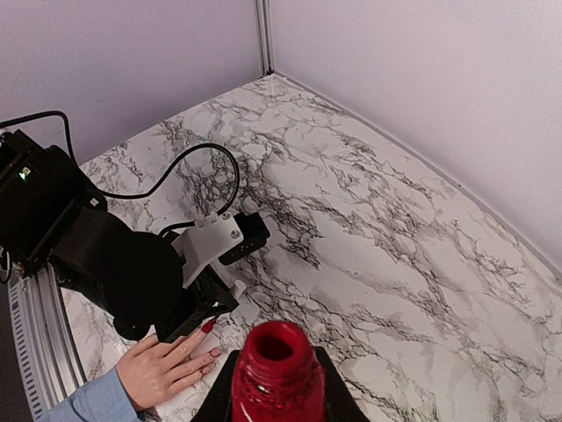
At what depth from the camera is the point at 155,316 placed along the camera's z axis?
0.167 metres

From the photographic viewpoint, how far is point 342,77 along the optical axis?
672 mm

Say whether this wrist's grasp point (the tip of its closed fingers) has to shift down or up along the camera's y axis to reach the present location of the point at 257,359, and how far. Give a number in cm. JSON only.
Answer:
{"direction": "up", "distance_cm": 2.5}

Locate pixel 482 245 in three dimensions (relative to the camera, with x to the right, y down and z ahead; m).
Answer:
(0.354, 0.063, 0.427)

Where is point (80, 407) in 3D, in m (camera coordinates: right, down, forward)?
(-0.242, 0.249, 0.269)

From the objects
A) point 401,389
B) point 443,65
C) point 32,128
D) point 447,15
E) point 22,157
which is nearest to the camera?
point 22,157

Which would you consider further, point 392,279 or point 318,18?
point 318,18

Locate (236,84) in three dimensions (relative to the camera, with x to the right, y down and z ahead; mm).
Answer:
(-114, -382, 882)

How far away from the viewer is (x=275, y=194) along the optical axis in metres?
0.531

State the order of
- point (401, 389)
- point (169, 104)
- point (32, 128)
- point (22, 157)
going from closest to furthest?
point (22, 157), point (401, 389), point (32, 128), point (169, 104)

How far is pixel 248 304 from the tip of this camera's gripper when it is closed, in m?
0.325

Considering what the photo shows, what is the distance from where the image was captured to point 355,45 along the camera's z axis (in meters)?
0.584

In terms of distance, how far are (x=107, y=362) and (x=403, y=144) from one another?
67.7cm

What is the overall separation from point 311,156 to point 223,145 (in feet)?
0.619

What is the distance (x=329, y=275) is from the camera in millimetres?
425

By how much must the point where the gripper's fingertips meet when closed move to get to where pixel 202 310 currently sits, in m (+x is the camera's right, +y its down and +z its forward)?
(-0.063, 0.038, 0.158)

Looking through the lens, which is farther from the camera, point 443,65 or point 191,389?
point 443,65

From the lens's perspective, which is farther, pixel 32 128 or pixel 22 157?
pixel 32 128

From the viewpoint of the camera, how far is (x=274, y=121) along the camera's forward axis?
67.5 centimetres

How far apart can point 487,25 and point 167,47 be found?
0.711 metres

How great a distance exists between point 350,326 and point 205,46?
76.2 centimetres

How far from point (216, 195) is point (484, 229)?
0.489 meters

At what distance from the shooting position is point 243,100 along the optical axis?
2.466 feet

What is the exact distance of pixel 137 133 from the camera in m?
0.770

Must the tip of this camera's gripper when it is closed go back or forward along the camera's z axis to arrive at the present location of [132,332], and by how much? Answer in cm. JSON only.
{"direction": "forward", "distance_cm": 6.5}

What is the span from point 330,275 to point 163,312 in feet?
0.969

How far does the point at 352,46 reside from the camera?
1.943 ft
